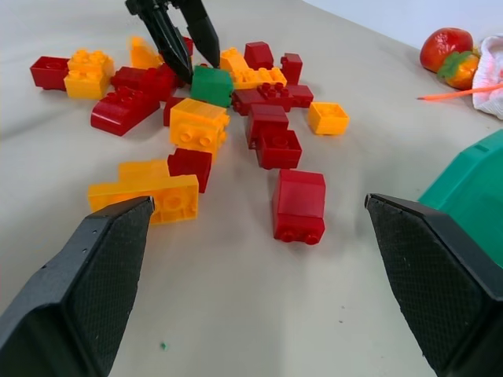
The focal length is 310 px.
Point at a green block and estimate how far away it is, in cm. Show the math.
Pixel: (212, 82)
Endpoints: (192, 83), (232, 90)
Size in pixels = sqrt((232 - 192)^2 + (90 - 83)^2) = 41 px
True size: about 3.8 cm
Depth = focal length * true size / size in pixels = 310 * 3.8 / 41 = 28.7 cm
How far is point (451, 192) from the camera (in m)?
0.172
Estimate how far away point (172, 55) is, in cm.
28.7
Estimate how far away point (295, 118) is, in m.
0.322
